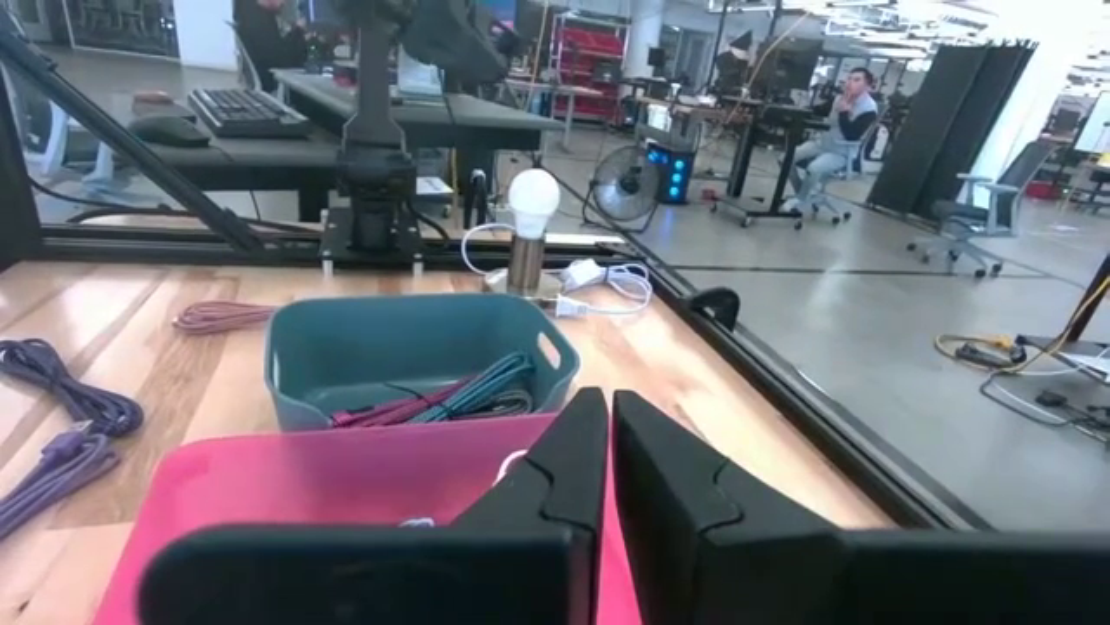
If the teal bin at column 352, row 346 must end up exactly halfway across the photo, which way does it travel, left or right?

right

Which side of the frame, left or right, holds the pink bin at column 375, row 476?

left

